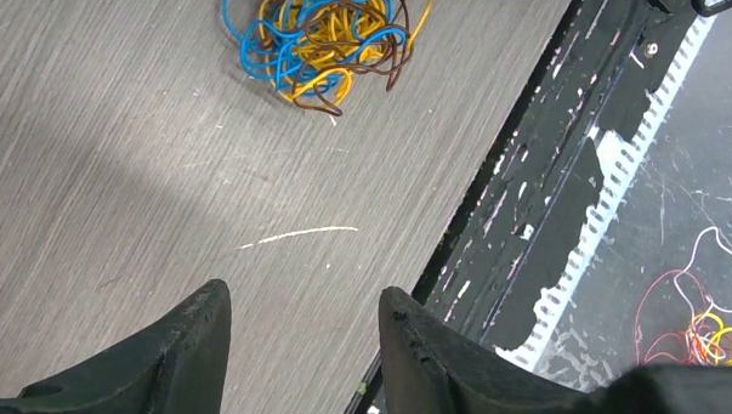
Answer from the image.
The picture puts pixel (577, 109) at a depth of 42.4 centimetres.
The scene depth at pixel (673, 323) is 50.8 centimetres.
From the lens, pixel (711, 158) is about 50.2 centimetres away.
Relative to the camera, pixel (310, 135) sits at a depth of 32.7 centimetres.
